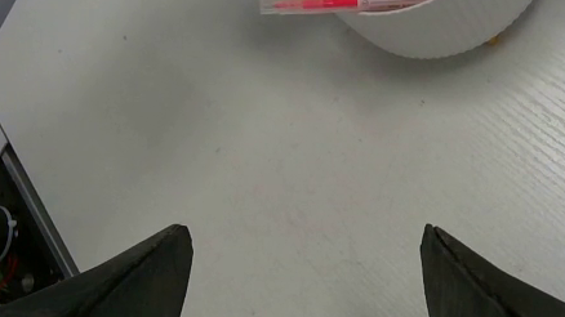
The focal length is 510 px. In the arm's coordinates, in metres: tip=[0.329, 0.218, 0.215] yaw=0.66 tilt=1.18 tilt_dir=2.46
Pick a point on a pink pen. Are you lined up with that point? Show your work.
Pink pen: at (365, 0)
Where the gripper would land, going straight down: (475, 272)
Error right in the picture ≈ -0.023 m
Error up in the picture ≈ 0.141 m
Picture right, in the arm's axes = (cos(yaw), sin(yaw)) = (cos(0.66), sin(0.66)) = (0.790, 0.613)
Picture up, in the arm's axes = (-sin(yaw), cos(yaw)) = (-0.613, 0.790)
Move = error right · picture right + error up · picture up = -0.023 · (0.790, 0.613) + 0.141 · (-0.613, 0.790) = (-0.105, 0.097) m
Target = tip + move = (0.329, 0.218) + (-0.105, 0.097) = (0.224, 0.315) m
Distance to move = √((-0.105)² + 0.097²) = 0.143 m
Lined up (within 0.02 m)? 0.143 ≥ 0.02, so no
